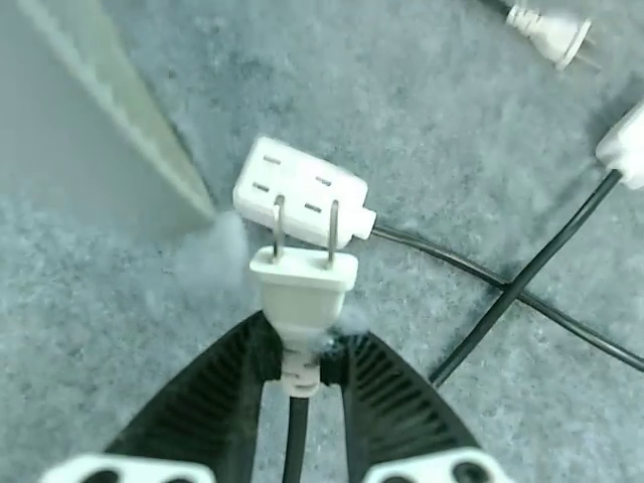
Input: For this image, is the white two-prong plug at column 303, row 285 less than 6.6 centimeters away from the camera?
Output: no
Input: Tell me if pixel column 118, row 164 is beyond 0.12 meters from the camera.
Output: yes
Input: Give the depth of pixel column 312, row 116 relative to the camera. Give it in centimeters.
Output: roughly 20.3 centimeters
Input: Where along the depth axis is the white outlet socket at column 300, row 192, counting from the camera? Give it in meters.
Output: roughly 0.174 meters
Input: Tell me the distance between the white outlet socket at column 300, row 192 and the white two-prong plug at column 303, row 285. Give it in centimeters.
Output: roughly 8.1 centimeters
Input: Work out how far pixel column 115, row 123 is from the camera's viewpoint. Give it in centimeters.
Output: roughly 19.1 centimeters
